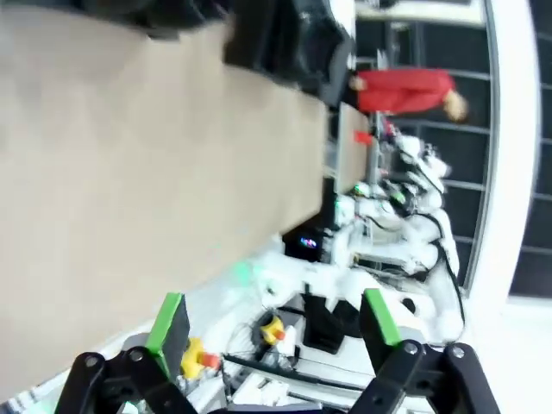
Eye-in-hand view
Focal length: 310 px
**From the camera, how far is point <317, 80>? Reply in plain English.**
Somewhere near 57.2 cm.

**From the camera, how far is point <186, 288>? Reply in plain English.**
Somewhere near 50.6 cm.

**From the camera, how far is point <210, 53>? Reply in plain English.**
Somewhere near 47.9 cm.

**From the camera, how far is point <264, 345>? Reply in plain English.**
Somewhere near 118.0 cm.

